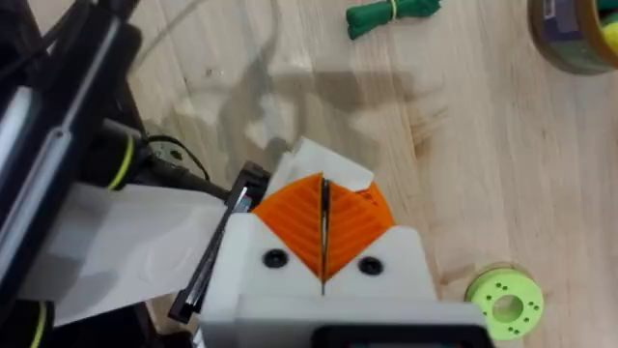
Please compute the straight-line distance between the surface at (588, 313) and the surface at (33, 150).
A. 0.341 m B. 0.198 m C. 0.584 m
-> C
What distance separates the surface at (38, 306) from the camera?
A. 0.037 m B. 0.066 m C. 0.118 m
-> C
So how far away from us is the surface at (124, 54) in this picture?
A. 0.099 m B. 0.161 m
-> A
